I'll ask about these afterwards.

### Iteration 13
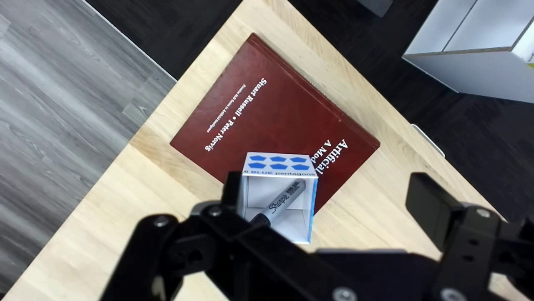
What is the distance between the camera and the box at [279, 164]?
~40.2 centimeters

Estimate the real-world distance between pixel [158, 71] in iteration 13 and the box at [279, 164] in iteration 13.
~108.5 centimeters


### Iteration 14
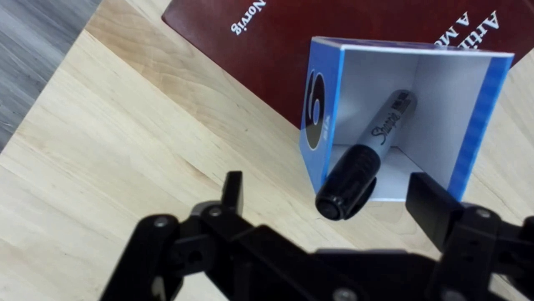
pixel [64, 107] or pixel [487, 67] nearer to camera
pixel [487, 67]


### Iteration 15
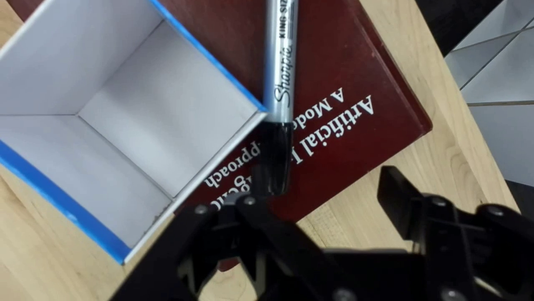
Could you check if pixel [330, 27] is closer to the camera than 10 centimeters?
no

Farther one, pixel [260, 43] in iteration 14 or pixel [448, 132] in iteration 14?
pixel [260, 43] in iteration 14

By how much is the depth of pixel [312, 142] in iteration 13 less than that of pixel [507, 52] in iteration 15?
40.9 centimeters

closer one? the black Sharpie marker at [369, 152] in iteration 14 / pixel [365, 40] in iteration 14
the black Sharpie marker at [369, 152] in iteration 14

